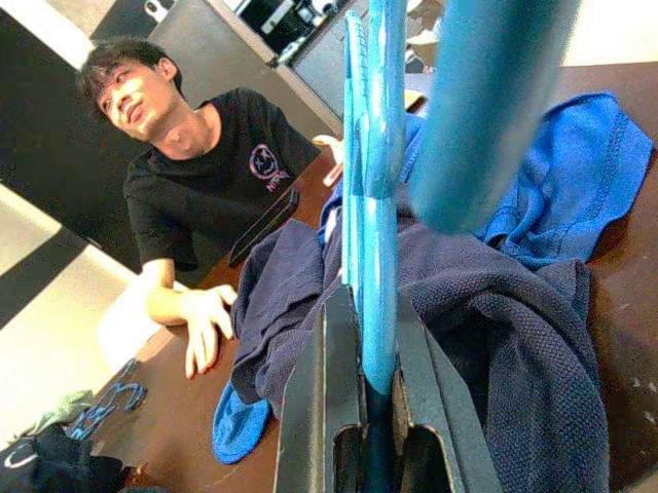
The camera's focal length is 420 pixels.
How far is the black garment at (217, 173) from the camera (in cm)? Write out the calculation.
Physical span: about 43.5 cm
Edges: (137, 237), (285, 120)
Span in the image = sqrt((285 - 137)^2 + (237 - 120)^2) = 189 px
Depth = focal length * physical span / span in the image = 420 * 43.5 / 189 = 96.7 cm
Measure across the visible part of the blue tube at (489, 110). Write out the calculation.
Physical span: about 1.8 cm
Edges: (431, 97), (537, 122)
Span in the image = sqrt((537 - 431)^2 + (122 - 97)^2) = 109 px
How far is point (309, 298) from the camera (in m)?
0.28
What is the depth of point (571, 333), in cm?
15.4
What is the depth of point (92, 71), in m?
0.80
